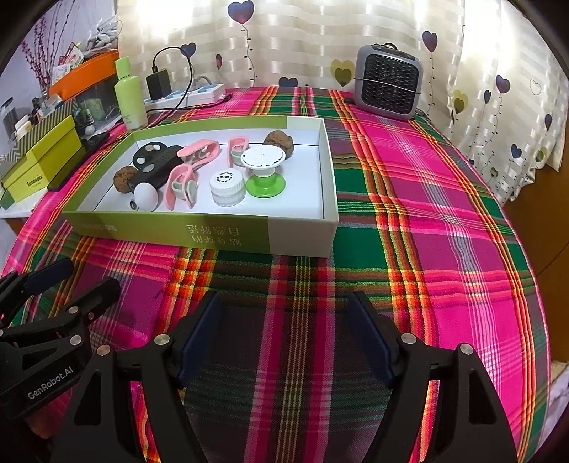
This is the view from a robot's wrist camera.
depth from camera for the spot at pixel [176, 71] 0.416 m
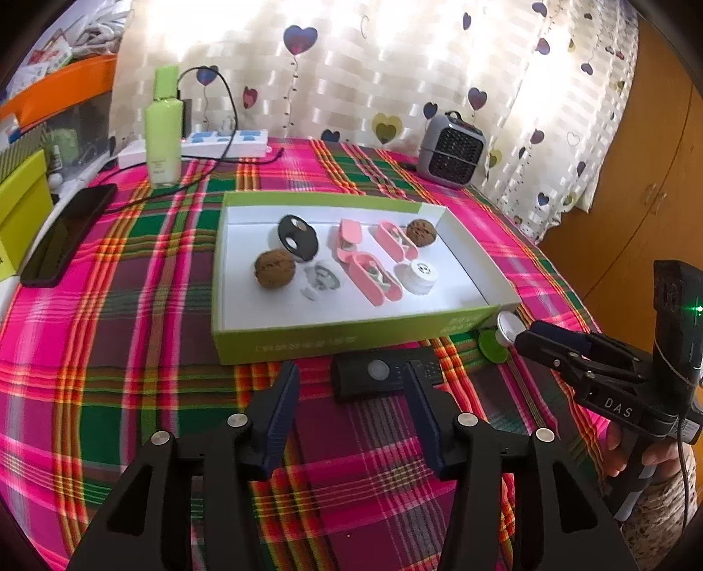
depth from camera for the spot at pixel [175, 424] 0.114 m
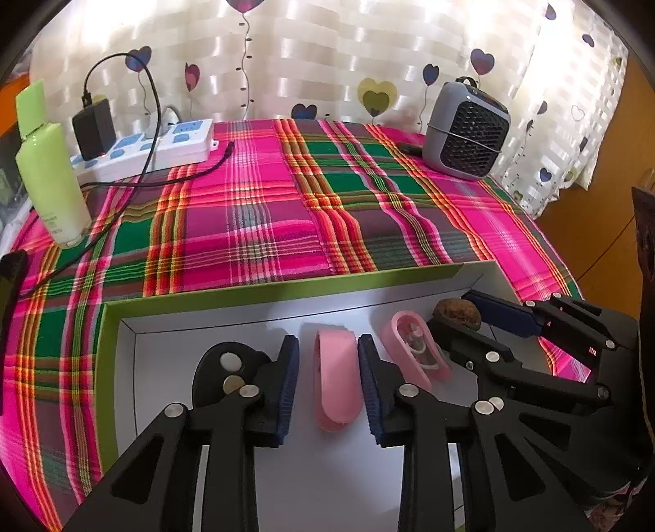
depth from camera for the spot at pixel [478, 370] 0.099 m
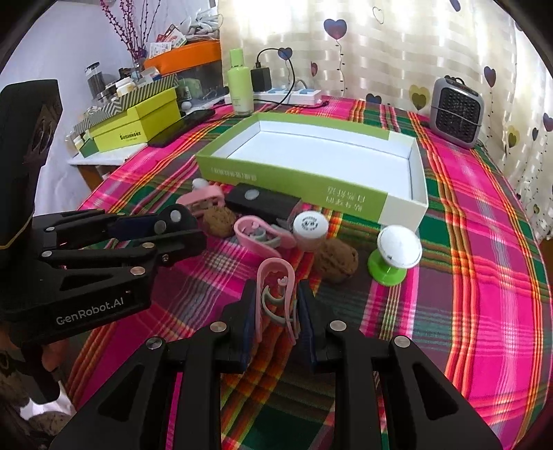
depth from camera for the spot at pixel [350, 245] 0.165 m
